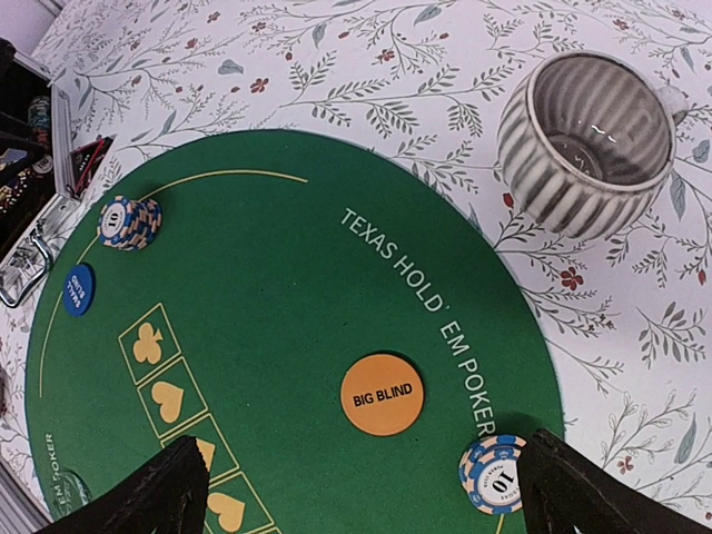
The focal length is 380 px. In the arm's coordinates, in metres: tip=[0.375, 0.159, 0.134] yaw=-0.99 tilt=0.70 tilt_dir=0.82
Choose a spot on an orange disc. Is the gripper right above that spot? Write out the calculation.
Orange disc: pixel (382, 386)
Spot straight below the gripper: (403, 403)
Gap right in the image ≈ -0.012 m
Gap up in the image ≈ 0.010 m
Image right, in the arm's axes = (cos(yaw), sin(yaw)) = (cos(-0.99), sin(-0.99)) = (0.549, -0.836)
Image up, in the arm's axes = (-sin(yaw), cos(yaw)) = (0.836, 0.549)
Move = gap right × image right + gap up × image up = -0.012 × (0.549, -0.836) + 0.010 × (0.836, 0.549) = (0.002, 0.016) m
Goal = tip + move = (0.375, 0.159) + (0.002, 0.016) = (0.377, 0.175) m
Distance to move = √(0.002² + 0.016²) = 0.016 m
Lined up (within 0.02 m)? 0.016 < 0.02, so yes
